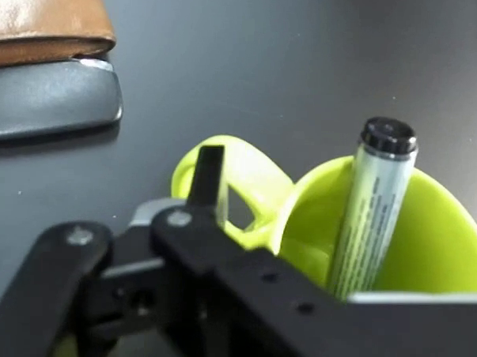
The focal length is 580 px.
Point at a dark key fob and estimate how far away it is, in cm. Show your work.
Location: (34, 99)
Edges: (28, 64), (36, 136)
Span in the image = sqrt((36 - 28)^2 + (136 - 64)^2) = 72 px
Actual span: about 3.4 cm
Distance = focal length * actual span / span in the image = 580 * 3.4 / 72 = 27.4 cm
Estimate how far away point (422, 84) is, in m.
0.361
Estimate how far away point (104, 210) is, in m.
0.258
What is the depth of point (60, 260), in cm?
10.3
